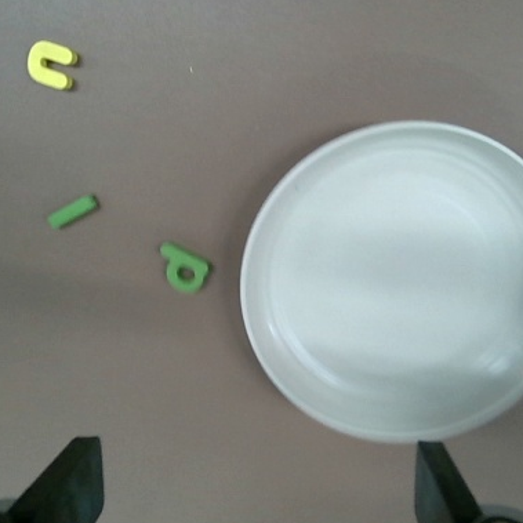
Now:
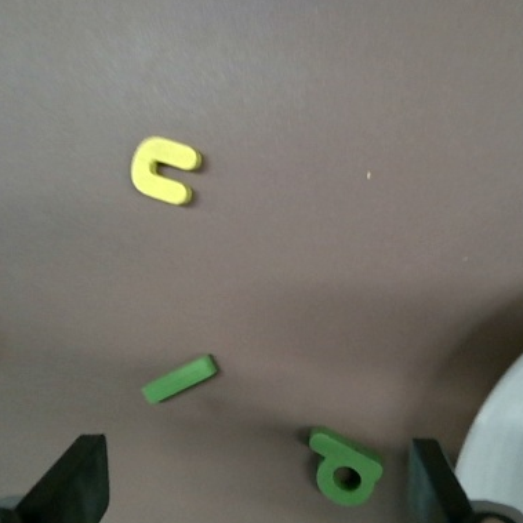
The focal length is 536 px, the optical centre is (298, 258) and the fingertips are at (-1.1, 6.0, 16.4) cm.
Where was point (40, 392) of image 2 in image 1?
out of view
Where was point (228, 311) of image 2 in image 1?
[102, 163]
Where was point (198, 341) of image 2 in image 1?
[83, 184]
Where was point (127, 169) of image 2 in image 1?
[25, 64]
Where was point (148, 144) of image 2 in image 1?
[38, 46]
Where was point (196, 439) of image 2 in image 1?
[87, 252]
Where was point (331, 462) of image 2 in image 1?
[175, 264]
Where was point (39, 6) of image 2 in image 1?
out of view
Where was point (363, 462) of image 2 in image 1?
[195, 263]
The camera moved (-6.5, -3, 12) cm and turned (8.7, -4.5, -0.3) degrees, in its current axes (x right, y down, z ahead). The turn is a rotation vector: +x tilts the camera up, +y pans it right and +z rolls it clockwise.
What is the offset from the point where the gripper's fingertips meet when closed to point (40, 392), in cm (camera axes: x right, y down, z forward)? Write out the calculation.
In image 1: out of view, so can't triangulate
Depth by eye ≈ 23.4 cm
Right of the camera = (x - centre x) × depth / focal length = (40 - 298) × 23.4 / 536 = -11.3 cm
Down from the camera = (y - centre y) × depth / focal length = (392 - 258) × 23.4 / 536 = 5.8 cm
From the fingertips = (right, down, depth) - fingertips = (-11.3, 5.8, 23.4) - (-1.1, 6.0, 16.4) = (-10.2, -0.2, 7.0) cm
Between the fingers? no
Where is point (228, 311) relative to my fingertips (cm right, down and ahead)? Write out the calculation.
In image 1: (102, 163)
Lens distortion: small
Without the rotation = (102, 163) rotated by (-8.7, 4.5, 0.3) degrees = (151, 246)
Shift in x = 151 - 228 = -77 px
Pixels from centre = 151 - 298 = -147 px
Depth = (focal length × move right - pixels from centre × move ahead) / shift = (536 × (-6.5) - (-147) × 12) / (-77) = (-3484 - (-1764)) / (-77) = -1720 / (-77) = 22.3 cm
Right of the camera = (x - centre x) × depth / focal length = (228 - 298) × 22.3 / 536 = -2.9 cm
Down from the camera = (y - centre y) × depth / focal length = (311 - 258) × 22.3 / 536 = 2.2 cm
From the fingertips = (right, down, depth) - fingertips = (-2.9, 2.2, 22.3) - (-1.1, 6.0, 16.4) = (-1.8, -3.8, 5.9) cm
Between the fingers? no
